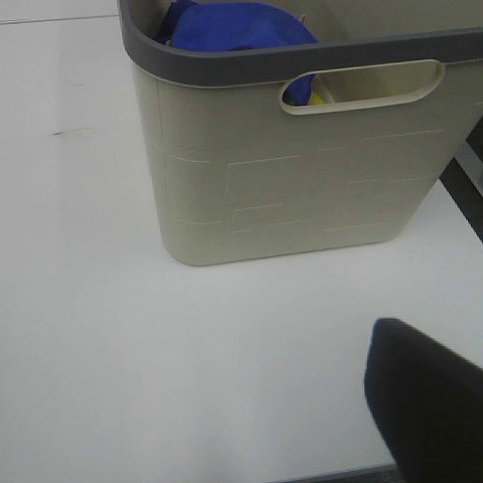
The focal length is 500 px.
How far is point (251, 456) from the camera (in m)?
0.341
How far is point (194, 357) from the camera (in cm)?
38.5
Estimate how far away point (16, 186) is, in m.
0.498
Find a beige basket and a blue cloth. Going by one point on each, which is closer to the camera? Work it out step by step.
Beige basket: pixel (295, 172), depth ~ 34.8 cm
Blue cloth: pixel (240, 25), depth ~ 49.5 cm
Comparison: 34.8 < 49.5
Closer: beige basket
